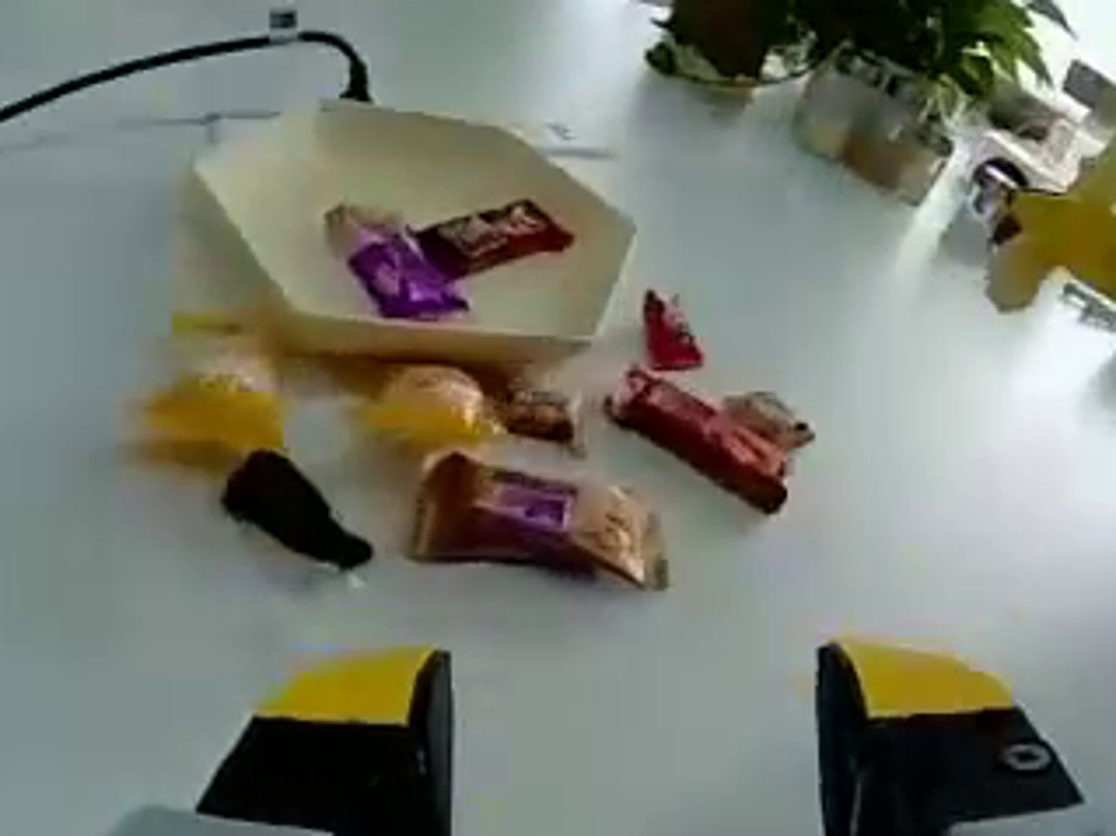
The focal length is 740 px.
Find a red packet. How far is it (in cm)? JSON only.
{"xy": [669, 344], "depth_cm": 35.1}
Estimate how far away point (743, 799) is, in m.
0.183
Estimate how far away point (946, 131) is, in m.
0.779
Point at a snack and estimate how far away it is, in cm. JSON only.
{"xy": [484, 512], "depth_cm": 21.8}
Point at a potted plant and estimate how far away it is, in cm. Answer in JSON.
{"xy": [918, 12], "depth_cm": 73.9}
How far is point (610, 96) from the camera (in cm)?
67.4
